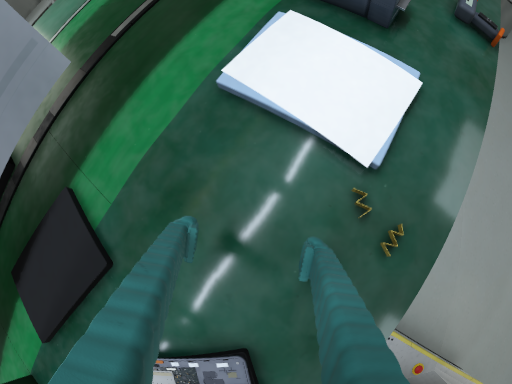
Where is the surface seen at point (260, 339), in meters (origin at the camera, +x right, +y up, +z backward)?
(0.007, -0.215, -0.344)

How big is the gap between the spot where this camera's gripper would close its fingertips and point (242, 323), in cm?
14.1

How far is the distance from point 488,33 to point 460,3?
0.323ft

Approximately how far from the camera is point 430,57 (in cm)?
40.2

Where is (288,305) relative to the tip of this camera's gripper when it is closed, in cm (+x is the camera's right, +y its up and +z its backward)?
(5.4, -9.7, -5.4)

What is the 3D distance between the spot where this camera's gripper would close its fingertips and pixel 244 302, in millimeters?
116

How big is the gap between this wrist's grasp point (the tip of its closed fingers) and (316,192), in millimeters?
143

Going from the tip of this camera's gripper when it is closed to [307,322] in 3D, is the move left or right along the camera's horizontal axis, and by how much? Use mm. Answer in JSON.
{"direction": "right", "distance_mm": 81}

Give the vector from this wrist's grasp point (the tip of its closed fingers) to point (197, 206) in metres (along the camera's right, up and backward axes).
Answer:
(-0.083, 0.042, -0.108)

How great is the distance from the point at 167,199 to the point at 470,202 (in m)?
1.34

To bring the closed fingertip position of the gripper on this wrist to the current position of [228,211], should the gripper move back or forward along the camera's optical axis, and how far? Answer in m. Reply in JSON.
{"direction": "forward", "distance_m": 0.099}

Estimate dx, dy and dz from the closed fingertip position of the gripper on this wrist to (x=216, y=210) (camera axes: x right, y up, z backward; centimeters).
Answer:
(-5.2, 3.6, -10.2)

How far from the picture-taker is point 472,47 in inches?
15.48

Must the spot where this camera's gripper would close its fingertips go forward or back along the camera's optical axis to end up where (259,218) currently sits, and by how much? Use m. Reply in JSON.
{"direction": "forward", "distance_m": 0.089}

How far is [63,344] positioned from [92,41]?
0.78m

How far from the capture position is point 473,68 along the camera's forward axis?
0.38 metres

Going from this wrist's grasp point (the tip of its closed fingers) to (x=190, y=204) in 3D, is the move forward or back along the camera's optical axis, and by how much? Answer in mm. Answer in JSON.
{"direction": "forward", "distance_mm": 111}

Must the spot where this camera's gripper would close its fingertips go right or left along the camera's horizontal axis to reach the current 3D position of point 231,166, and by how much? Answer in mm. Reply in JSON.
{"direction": "left", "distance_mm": 31}

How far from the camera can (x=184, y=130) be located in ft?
1.44

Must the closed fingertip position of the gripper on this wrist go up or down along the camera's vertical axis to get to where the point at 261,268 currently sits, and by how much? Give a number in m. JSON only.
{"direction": "down", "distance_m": 0.046}
